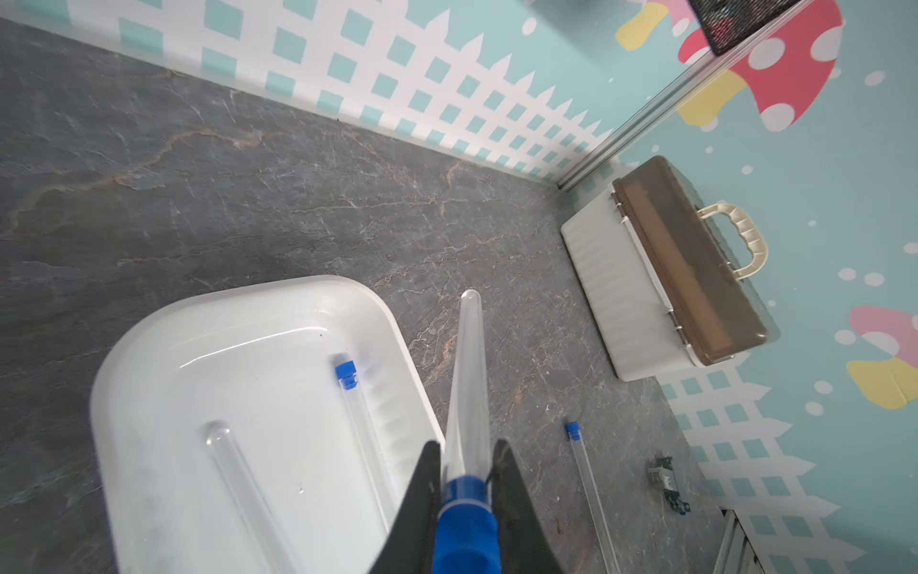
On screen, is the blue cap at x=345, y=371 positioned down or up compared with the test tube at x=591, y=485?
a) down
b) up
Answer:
b) up
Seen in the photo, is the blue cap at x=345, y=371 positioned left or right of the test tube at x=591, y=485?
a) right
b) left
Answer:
b) left
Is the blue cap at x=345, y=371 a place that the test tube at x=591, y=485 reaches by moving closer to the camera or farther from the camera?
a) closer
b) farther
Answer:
a) closer
